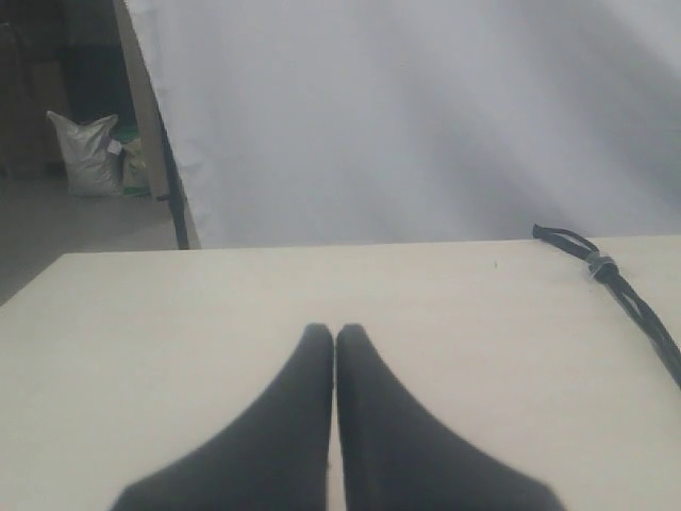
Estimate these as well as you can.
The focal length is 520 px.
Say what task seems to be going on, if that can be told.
No clear task can be told, as the gripper is just held over a mostly empty surface with nothing in its grasp.
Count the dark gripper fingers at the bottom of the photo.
Two
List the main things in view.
Gripper fingers, pale tabletop, black cord, light grey sheet, sacks
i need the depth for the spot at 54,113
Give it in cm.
276.2
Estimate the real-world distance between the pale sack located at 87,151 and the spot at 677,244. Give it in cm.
277.6
